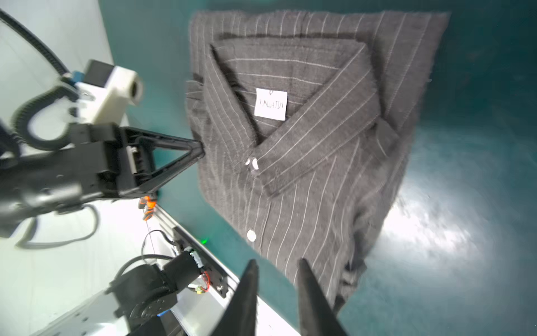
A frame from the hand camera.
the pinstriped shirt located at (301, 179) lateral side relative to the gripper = right
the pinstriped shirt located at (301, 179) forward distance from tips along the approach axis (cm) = 7.4
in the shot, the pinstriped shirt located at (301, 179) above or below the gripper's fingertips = above
